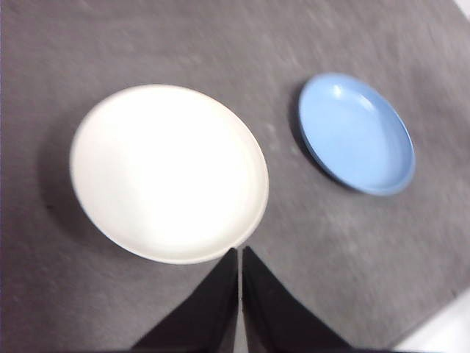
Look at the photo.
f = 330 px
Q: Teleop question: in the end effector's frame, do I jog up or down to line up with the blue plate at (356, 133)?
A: Down.
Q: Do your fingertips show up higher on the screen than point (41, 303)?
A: Yes.
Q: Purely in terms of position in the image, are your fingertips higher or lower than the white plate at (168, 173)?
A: Lower.
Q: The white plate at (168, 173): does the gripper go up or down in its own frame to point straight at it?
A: Down.
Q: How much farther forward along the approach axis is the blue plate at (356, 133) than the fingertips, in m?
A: 0.399 m.
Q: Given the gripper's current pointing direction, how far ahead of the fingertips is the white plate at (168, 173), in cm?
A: 23.6 cm.
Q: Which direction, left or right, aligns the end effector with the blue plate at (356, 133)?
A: Right.
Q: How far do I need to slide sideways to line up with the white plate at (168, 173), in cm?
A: Left: 7.9 cm.
